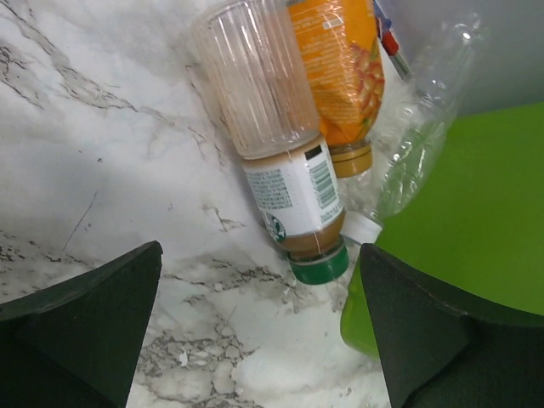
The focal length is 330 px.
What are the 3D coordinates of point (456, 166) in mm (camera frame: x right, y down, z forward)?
(153, -35, 277)

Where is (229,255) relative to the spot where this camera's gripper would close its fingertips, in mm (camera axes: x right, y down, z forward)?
(-23, 12, 68)

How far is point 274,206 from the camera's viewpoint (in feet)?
0.636

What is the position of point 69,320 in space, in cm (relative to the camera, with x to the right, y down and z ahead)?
(-5.1, 2.8, 8.2)

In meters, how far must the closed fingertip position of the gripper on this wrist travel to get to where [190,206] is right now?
0.068

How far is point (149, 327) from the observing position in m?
0.187

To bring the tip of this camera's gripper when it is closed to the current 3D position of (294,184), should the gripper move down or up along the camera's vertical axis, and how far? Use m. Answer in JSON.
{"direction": "up", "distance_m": 0.032}

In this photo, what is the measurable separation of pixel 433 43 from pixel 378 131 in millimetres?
90

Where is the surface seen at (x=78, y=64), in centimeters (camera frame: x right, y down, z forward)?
(-9.3, -6.8, 15.6)

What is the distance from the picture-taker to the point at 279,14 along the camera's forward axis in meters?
0.166

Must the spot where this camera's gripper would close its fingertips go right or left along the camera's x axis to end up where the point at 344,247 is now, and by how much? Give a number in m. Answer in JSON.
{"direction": "right", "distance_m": 0.053}

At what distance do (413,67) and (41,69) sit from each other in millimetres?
282

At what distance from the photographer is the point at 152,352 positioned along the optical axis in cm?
18.9

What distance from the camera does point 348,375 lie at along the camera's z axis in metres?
0.310

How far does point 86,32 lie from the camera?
157mm

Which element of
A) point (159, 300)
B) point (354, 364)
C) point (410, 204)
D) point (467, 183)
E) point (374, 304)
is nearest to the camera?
point (374, 304)

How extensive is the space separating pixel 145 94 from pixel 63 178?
6.0cm

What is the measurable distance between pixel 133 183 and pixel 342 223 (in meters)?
0.125

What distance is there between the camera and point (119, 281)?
0.109 m

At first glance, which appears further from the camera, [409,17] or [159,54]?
[409,17]

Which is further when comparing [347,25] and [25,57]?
[347,25]

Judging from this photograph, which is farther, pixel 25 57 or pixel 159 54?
pixel 159 54

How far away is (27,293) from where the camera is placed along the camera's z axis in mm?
150

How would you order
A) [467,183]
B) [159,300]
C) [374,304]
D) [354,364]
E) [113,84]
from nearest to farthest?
[374,304]
[113,84]
[159,300]
[467,183]
[354,364]

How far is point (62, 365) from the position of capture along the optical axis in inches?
3.13

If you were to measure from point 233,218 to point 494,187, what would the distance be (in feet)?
0.637

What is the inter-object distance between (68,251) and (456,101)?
288 mm
